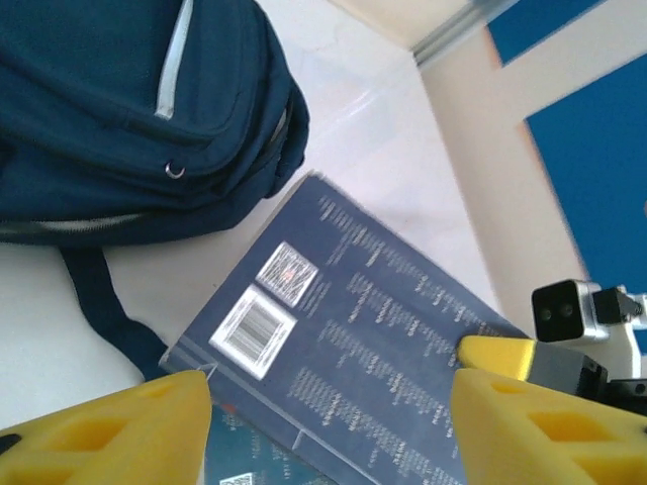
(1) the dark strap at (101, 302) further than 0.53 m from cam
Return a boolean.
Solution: False
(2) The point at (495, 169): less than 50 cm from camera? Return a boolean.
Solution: False
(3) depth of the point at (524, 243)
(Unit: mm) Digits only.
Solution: 687
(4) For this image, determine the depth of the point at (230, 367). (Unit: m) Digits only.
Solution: 0.173
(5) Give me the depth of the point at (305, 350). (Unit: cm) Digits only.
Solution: 19.1
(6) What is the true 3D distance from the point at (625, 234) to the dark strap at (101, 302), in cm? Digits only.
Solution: 68.4
